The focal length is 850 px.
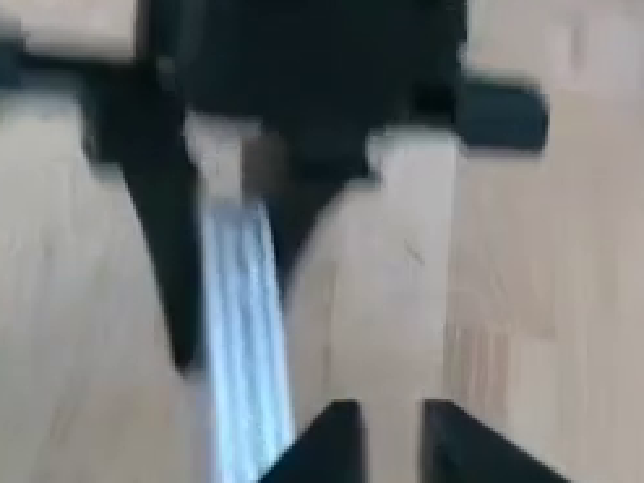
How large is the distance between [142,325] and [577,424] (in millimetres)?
172

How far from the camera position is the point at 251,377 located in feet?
0.744

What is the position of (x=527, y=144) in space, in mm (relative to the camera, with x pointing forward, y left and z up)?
(245, -59, 27)

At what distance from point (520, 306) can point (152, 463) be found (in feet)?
0.536

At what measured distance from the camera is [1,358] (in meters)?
0.305

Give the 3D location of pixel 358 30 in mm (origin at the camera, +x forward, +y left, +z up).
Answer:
(178, -7, 44)

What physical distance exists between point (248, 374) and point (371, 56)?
0.093m

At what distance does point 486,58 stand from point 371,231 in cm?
13.3

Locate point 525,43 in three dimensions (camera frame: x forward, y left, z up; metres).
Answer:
(0.455, -0.108, 0.105)

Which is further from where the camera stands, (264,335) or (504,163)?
(504,163)

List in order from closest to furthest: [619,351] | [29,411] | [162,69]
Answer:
[162,69] → [29,411] → [619,351]

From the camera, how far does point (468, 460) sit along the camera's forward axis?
0.085 metres

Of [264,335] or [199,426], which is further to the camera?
[199,426]

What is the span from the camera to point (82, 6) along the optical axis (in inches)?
16.50

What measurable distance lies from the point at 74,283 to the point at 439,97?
0.171m

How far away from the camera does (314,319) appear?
1.099 feet

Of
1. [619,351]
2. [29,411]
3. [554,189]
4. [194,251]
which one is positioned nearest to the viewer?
[194,251]

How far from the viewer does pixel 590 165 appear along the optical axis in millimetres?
408

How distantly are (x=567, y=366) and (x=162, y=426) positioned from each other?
162 millimetres

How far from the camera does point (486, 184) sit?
391 millimetres

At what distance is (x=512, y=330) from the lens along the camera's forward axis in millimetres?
347

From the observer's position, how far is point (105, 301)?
0.325 m
